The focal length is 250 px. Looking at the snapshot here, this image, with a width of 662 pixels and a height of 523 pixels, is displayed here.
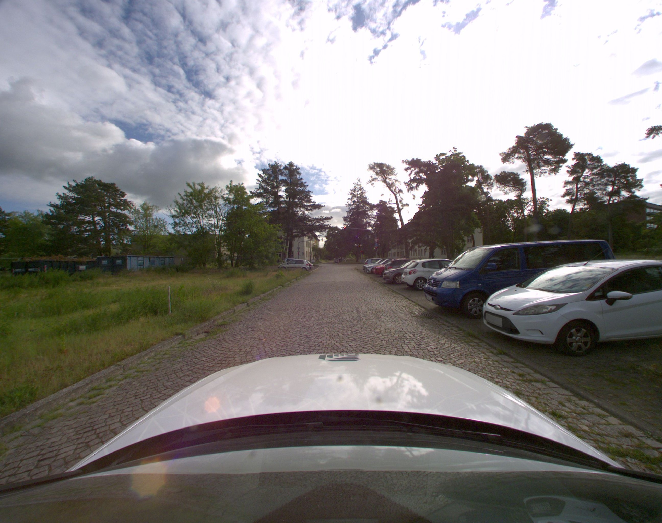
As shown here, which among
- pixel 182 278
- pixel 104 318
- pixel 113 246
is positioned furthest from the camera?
pixel 113 246

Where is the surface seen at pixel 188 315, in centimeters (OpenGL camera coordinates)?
(-383, -143, -645)

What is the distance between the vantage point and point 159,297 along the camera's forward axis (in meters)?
6.73

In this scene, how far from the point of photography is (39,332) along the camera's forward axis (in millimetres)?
4880

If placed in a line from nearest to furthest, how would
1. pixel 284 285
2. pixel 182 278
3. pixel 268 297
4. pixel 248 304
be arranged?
pixel 248 304
pixel 268 297
pixel 284 285
pixel 182 278

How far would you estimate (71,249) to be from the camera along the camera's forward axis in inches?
1868

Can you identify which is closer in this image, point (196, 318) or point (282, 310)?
point (196, 318)

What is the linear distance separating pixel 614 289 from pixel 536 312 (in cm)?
121

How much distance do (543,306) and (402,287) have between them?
8932 mm

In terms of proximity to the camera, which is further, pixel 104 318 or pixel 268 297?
pixel 268 297

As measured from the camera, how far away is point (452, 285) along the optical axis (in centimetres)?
658

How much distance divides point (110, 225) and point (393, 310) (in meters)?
63.6

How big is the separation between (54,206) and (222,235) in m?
44.1

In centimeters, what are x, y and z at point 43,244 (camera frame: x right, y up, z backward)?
(-5279, 279, -4476)

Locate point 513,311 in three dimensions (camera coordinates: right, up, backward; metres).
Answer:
(3.18, -0.90, -4.41)

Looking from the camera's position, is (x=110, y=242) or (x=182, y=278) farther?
(x=110, y=242)

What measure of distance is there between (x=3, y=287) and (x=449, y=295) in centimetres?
2052

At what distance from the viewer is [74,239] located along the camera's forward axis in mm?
46945

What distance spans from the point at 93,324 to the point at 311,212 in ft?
156

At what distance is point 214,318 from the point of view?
6.52 meters

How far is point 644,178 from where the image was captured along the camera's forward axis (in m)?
42.3

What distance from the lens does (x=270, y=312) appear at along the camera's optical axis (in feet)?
24.3

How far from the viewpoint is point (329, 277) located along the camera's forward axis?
64.5 ft
